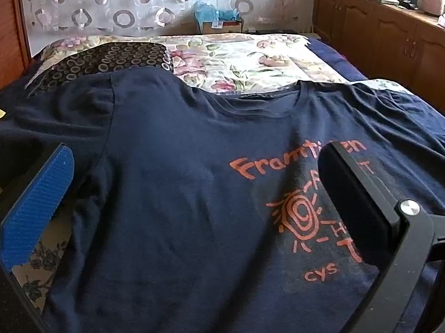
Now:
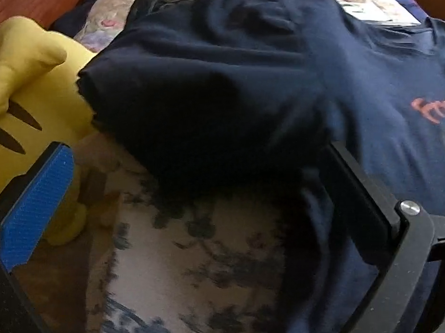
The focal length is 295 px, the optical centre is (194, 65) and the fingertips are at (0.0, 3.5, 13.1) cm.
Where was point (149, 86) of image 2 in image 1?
[3, 145]
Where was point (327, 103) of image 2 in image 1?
[100, 159]
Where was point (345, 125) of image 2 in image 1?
[111, 175]
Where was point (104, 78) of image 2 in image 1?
out of view
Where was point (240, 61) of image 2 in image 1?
[62, 133]
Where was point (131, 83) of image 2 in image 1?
out of view
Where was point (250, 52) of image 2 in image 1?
[71, 126]
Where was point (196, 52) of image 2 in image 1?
[40, 126]
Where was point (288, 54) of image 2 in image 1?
[95, 128]
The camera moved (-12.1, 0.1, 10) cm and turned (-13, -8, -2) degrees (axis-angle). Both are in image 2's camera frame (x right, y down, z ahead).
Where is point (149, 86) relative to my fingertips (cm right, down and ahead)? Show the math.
Same point in image 1: (3, 145)
Lens distortion: too large to triangulate
Estimated depth ≈ 15.8 cm
Right of the camera = (x - centre x) * depth / focal length = (149 - 194) * 15.8 / 295 = -2.4 cm
Down from the camera = (y - centre y) * depth / focal length = (86 - 65) * 15.8 / 295 = 1.1 cm
Offset = (right, down, depth) - fingertips = (-2.4, 1.1, 15.8) - (0.0, 3.5, 13.1) = (-2.4, -2.4, 2.7) cm
Between the fingers? no
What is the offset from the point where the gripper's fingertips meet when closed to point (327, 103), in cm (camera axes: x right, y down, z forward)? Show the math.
Same point in image 1: (100, 159)
Lens distortion: too large to triangulate
Estimated depth ≈ 15.2 cm
Right of the camera ≈ 7.4 cm
Down from the camera ≈ 2.2 cm
Offset = (right, down, depth) - fingertips = (7.4, 2.2, 15.2) - (0.0, 3.5, 13.1) = (7.4, -1.3, 2.1) cm
Between the fingers? no
